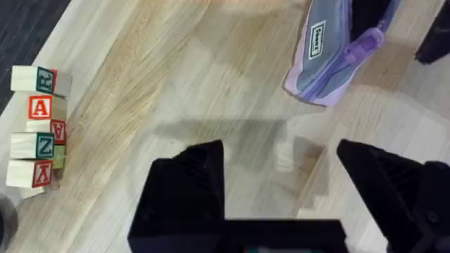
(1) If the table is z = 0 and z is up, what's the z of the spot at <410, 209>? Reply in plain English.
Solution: It's 22.1cm up.
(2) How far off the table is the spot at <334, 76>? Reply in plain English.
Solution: It's 6.7cm up.
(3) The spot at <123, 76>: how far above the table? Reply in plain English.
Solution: It's 0.0cm up.
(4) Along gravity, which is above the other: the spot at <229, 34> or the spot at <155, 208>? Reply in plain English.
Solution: It's the spot at <155, 208>.
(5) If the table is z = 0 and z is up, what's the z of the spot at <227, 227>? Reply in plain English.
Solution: It's 25.1cm up.
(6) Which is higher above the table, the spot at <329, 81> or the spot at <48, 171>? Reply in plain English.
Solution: It's the spot at <329, 81>.
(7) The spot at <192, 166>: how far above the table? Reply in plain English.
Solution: It's 21.1cm up.
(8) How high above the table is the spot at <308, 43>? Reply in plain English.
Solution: It's 4.4cm up.
